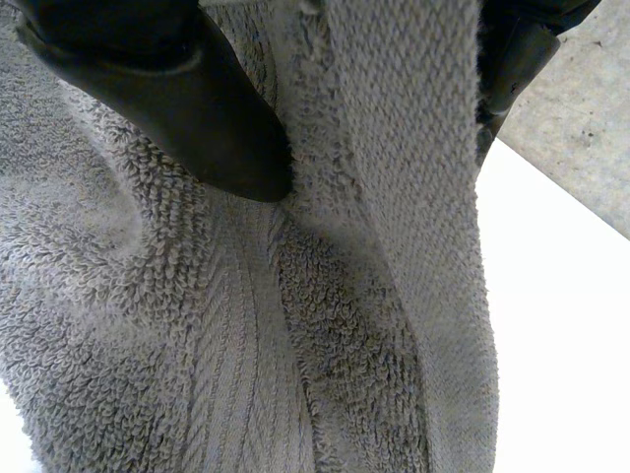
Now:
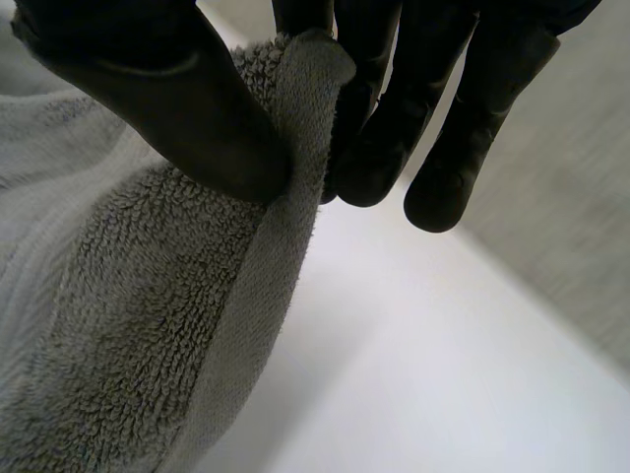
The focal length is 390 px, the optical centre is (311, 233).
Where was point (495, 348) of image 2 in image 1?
out of view
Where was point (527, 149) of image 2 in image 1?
out of view
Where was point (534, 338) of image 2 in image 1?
out of view
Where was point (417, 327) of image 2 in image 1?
[558, 306]
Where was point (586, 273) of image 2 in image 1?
out of view
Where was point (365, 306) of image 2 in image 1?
[498, 279]
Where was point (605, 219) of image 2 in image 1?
out of view
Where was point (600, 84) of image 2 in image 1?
out of view
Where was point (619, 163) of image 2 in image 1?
out of view
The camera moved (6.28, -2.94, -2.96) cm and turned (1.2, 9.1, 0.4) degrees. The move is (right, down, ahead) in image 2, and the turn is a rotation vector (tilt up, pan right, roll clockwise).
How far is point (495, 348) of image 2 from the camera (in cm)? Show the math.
In image 1: out of view, so can't triangulate
Estimated depth ≈ 48.9 cm
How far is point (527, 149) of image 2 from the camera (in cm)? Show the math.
In image 1: out of view, so can't triangulate
Estimated depth ≈ 56.6 cm
